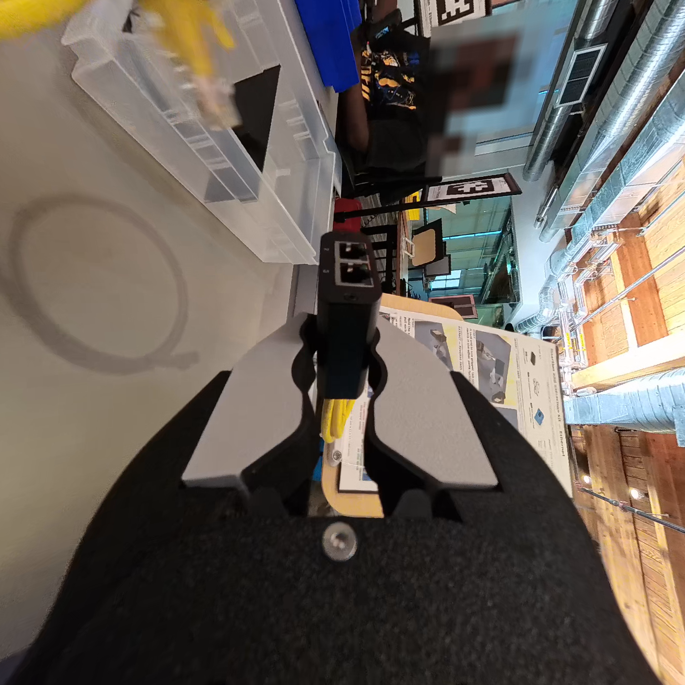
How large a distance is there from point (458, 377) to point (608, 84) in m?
5.730

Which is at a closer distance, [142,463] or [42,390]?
[142,463]

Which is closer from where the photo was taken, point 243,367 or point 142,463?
point 142,463

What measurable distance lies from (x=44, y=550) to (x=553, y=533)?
11.89 inches

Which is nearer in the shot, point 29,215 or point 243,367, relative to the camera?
point 243,367

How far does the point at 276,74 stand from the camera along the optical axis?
13.93 inches

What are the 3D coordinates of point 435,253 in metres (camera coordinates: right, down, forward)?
(0.878, -0.841, 2.715)

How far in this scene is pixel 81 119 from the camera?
22.1 cm

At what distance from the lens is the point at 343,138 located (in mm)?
1128

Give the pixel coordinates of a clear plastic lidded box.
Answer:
(207,141)

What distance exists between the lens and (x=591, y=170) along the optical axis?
11.783 feet

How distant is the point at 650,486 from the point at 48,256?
4.794 metres

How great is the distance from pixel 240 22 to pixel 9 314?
1.246ft

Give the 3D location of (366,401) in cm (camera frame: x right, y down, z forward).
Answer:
(3.7, 8.8, 43.1)

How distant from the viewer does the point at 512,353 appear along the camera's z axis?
53.0cm

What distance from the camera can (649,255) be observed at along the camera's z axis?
3.488 metres

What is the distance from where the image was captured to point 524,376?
527 millimetres

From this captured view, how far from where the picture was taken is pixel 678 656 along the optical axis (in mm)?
3108
